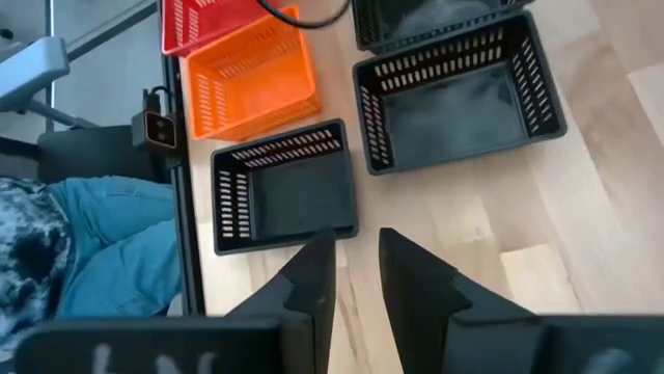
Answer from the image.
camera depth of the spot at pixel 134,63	198 centimeters
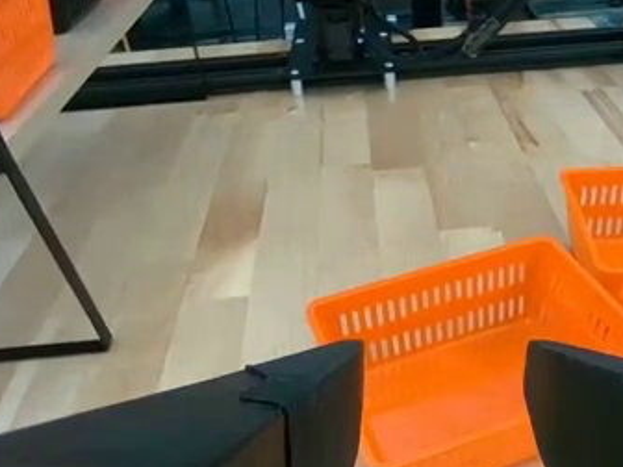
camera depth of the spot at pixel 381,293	34 centimeters
